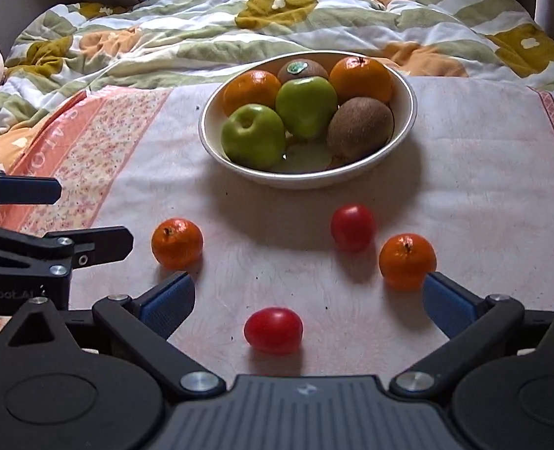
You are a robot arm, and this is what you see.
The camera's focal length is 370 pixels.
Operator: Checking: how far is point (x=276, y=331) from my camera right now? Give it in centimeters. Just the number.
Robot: 20.9
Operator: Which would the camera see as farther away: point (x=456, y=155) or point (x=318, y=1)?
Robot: point (x=318, y=1)
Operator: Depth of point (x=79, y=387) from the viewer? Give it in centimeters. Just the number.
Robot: 5.4
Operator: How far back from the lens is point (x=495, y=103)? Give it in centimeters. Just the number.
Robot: 32.6
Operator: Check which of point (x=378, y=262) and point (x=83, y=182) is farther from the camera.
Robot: point (x=83, y=182)
